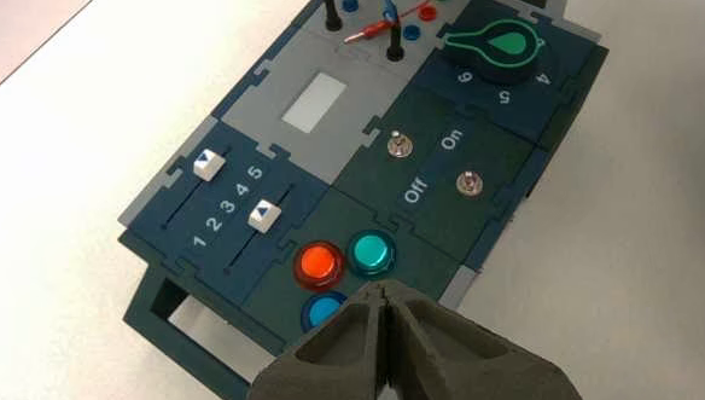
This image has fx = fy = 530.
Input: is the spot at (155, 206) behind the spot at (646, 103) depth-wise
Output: No
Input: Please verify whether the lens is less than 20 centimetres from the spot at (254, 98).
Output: No
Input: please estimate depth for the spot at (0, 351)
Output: 40.4 centimetres
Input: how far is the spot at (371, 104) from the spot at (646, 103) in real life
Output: 25.8 centimetres
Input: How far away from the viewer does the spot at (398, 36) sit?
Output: 38.6 centimetres
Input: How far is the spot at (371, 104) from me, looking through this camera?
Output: 37.3 centimetres
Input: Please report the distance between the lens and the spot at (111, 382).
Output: 38.8 centimetres
